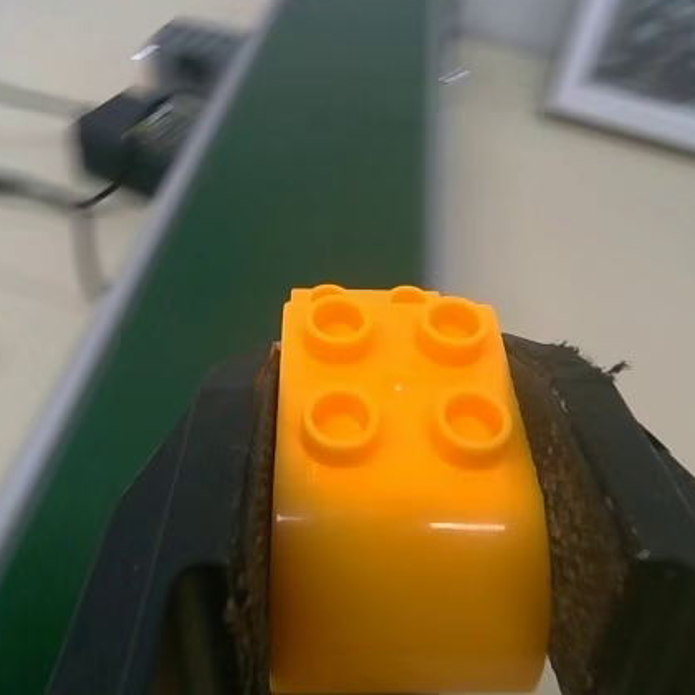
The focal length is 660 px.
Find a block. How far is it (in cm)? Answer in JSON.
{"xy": [407, 482], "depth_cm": 7.3}
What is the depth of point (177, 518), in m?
0.061
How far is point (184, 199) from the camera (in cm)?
24.1
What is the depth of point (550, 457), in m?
0.073
